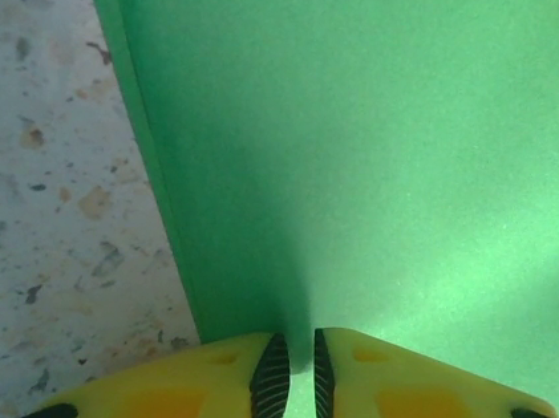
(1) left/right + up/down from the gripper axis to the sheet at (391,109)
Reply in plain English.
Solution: Move 1.6cm to the right and 4.2cm up.
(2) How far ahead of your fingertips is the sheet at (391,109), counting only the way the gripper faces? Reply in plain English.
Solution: About 1.2cm, forward only.
